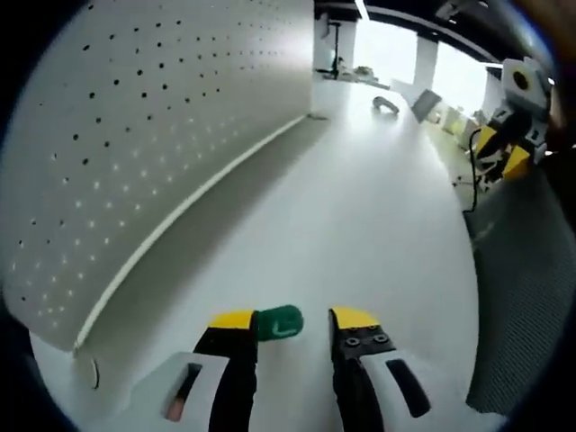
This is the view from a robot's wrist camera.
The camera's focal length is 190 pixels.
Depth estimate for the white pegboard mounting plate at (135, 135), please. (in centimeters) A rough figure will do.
That's 13 centimeters.
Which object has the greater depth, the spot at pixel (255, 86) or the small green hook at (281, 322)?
the spot at pixel (255, 86)
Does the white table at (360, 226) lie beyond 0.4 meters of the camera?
no
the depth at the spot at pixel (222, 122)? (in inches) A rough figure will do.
Looks like 9 inches.
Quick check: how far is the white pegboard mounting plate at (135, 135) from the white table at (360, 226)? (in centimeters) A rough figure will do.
Roughly 26 centimeters.
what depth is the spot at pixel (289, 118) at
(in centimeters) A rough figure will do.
The spot at pixel (289, 118) sits about 40 centimeters away.
